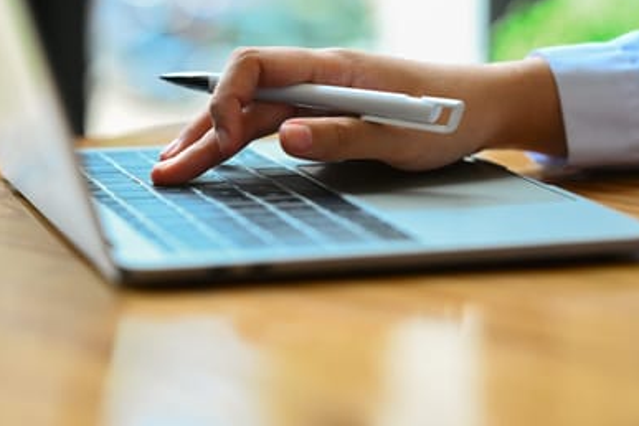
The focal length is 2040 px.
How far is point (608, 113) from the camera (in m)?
0.960
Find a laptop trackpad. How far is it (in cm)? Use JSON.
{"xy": [433, 185], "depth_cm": 84.6}
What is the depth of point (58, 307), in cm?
69.3
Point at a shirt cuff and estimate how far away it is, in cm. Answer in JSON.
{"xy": [601, 104], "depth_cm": 96.3}
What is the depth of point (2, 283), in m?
0.727
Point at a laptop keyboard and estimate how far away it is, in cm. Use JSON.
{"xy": [231, 205], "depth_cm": 80.5}
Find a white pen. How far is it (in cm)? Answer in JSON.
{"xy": [349, 101], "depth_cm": 85.8}
